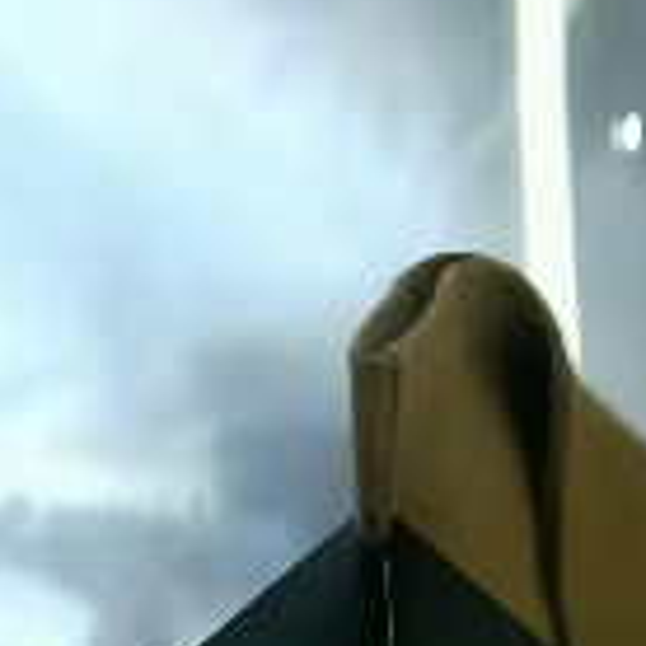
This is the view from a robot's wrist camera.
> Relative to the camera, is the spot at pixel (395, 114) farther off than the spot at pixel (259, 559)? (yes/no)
yes
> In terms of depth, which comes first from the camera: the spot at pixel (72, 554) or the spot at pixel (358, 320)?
the spot at pixel (72, 554)
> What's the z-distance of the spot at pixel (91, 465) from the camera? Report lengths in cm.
30.7 cm
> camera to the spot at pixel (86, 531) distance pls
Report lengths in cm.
30.1 cm
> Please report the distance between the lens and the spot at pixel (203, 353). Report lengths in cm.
33.0 cm
